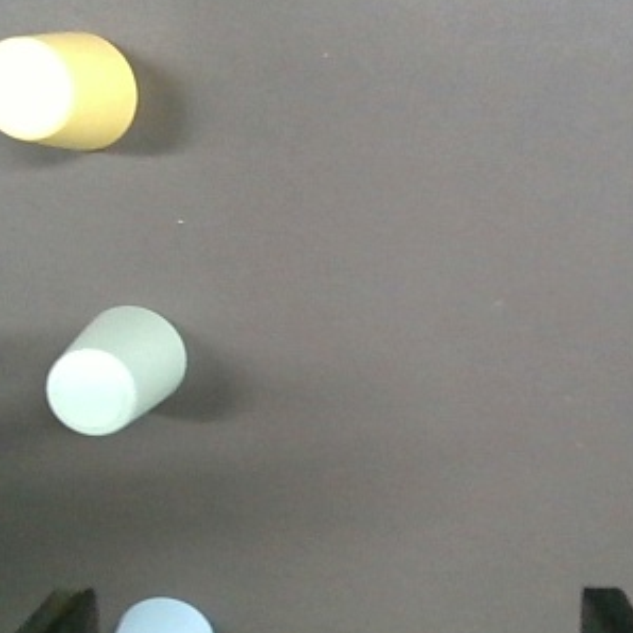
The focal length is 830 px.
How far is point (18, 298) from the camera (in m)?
0.579
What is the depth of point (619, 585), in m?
0.628
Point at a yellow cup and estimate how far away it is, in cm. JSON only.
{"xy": [58, 90], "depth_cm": 46.3}
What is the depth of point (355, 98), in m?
0.541
